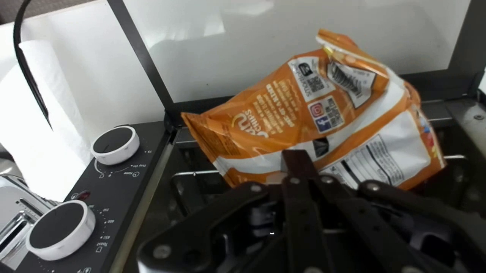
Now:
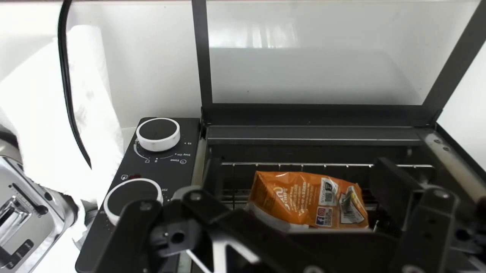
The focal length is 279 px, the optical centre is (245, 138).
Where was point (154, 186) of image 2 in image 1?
[83, 209]
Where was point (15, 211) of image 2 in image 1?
[27, 224]
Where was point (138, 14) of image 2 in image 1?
[82, 17]
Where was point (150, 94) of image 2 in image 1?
[122, 100]
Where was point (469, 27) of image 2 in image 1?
out of view
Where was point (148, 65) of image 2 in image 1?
[110, 69]
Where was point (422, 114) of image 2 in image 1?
[455, 81]
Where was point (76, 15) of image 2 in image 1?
[29, 30]
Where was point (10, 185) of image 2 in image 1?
[18, 201]
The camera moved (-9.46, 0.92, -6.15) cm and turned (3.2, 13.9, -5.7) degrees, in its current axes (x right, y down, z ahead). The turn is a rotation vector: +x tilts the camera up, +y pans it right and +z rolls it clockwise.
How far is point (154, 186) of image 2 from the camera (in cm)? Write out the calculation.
In image 1: (83, 209)
Lens distortion: small
Without the rotation = (83, 209) rotated by (-3.2, -13.9, 5.7) degrees = (-38, 219)
Shift in x = -38 - 154 = -192 px
Pixels from centre = -38 - 245 = -283 px
Depth = (focal length * move right - pixels from centre * move ahead) / shift = (279 * (-9.46) - (-283) * (-6.15)) / (-192) = (-2639.34 - 1740.45) / (-192) = -4379.79 / (-192) = 22.8 cm
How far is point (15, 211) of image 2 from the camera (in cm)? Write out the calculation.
In image 1: (27, 224)
Lens distortion: small
Without the rotation = (27, 224) rotated by (-3.2, -13.9, 5.7) degrees = (-130, 236)
Shift in x = -130 - 15 = -145 px
Pixels from centre = -130 - 245 = -375 px
Depth = (focal length * move right - pixels from centre * move ahead) / shift = (279 * (-9.46) - (-375) * (-6.15)) / (-145) = (-2639.34 - 2306.25) / (-145) = -4945.59 / (-145) = 34.1 cm
